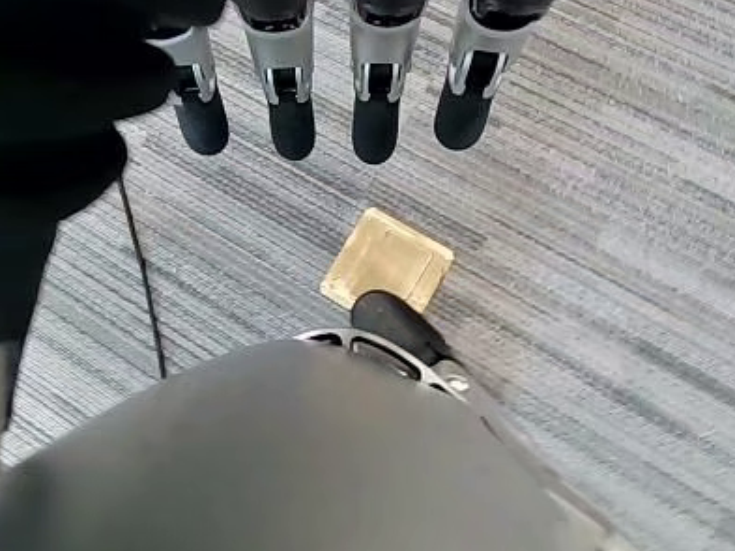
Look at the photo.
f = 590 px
Which is the more distant of the spot at pixel (419, 152) and the spot at pixel (47, 522)?
Options: the spot at pixel (419, 152) | the spot at pixel (47, 522)
Answer: the spot at pixel (419, 152)
Pick the farther one: the spot at pixel (403, 387) or the spot at pixel (242, 99).
Options: the spot at pixel (242, 99) | the spot at pixel (403, 387)
Answer: the spot at pixel (242, 99)
What's the range from the camera to the spot at pixel (554, 452)?
Options: 914 mm | 575 mm
Answer: 575 mm
How much distance separates the camera from the spot at pixel (374, 180)?
Options: 596 mm | 293 mm | 2457 mm | 1210 mm
Answer: 596 mm
How far is the spot at pixel (257, 141) located from the spot at pixel (374, 180)?
Options: 283 mm | 130 mm
Answer: 130 mm
What distance separates the spot at pixel (257, 141) from the camera?
Options: 605 mm | 893 mm
Answer: 605 mm
how far apart the spot at pixel (47, 522) and the spot at pixel (242, 99)
Options: 597 mm | 2814 mm | 1296 mm | 6108 mm
Answer: 597 mm
What's the straight distance from the spot at pixel (403, 387) over to the spot at pixel (554, 452)?
Options: 1918 mm | 491 mm | 970 mm | 3793 mm
Answer: 491 mm
